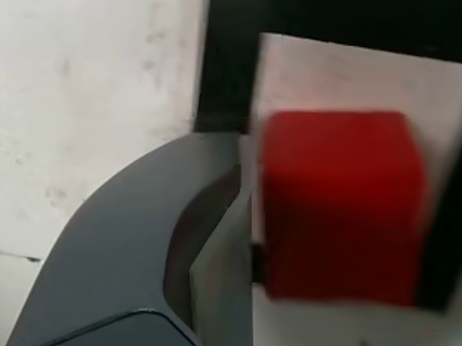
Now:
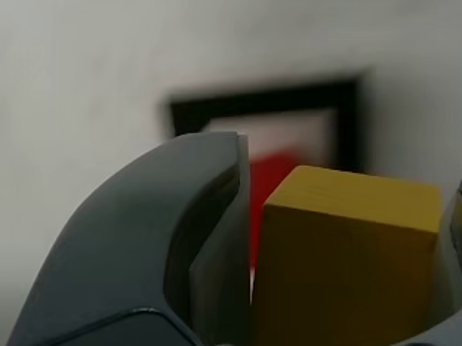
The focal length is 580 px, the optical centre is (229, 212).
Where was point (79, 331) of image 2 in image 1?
on the gripper
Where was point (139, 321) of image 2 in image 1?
on the gripper
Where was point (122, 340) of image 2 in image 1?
on the gripper
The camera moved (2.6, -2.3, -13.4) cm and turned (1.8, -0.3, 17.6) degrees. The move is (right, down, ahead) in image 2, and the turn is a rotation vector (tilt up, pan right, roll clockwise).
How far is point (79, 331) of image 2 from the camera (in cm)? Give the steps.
Match in image 1: it moves with the camera, so can't triangulate
Estimated depth ≈ 7.4 cm
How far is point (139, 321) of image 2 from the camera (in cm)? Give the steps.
Match in image 1: it moves with the camera, so can't triangulate
Estimated depth ≈ 7.5 cm
